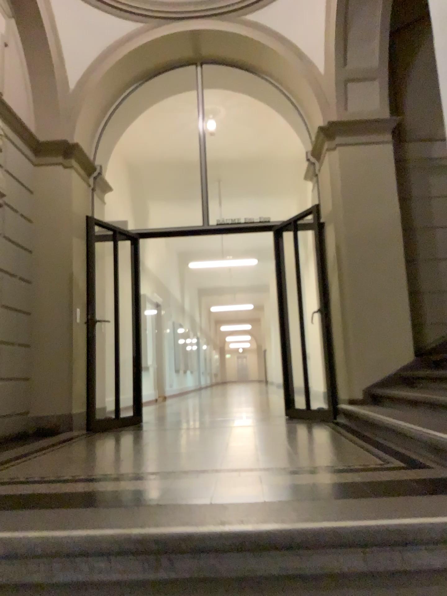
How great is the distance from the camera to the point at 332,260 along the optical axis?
4992 millimetres

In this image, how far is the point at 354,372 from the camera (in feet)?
16.1

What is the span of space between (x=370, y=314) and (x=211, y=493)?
3350mm

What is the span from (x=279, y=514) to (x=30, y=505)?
3.36ft

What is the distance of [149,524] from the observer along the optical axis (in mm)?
1603

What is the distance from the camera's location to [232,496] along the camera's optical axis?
76.2 inches

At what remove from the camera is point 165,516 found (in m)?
1.69

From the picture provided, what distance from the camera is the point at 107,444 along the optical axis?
3.60 meters

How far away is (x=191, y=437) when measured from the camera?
3725 millimetres

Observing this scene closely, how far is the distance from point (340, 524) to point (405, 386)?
3083mm

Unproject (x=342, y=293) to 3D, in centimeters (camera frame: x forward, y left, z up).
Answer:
(497, -117, 3)

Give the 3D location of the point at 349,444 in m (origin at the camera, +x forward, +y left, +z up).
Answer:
(3.06, -0.76, -0.90)

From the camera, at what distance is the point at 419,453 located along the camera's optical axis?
2436 millimetres

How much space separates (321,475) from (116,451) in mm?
1499

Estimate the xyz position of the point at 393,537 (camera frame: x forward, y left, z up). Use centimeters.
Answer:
(150, -51, -72)

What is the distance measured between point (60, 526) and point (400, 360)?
3935mm

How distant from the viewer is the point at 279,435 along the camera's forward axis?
3674 mm
